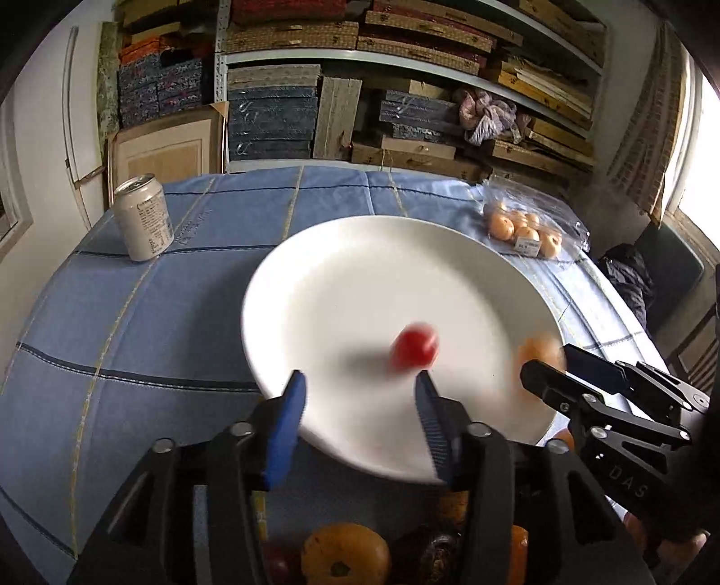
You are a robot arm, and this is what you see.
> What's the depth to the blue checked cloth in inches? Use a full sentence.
The blue checked cloth has a depth from the camera of 6.6 in.
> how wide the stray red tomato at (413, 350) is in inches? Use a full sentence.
The stray red tomato at (413, 350) has a width of 1.2 in.
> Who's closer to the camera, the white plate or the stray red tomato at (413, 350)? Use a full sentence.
The nearer to the camera, of the white plate and the stray red tomato at (413, 350), is the stray red tomato.
